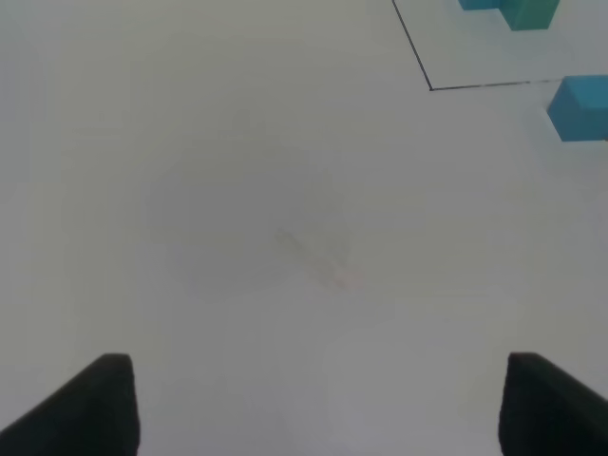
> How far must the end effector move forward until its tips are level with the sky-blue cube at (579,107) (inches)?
Approximately 15.2 inches.
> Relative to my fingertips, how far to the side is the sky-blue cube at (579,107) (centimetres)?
22.5 centimetres right or so.
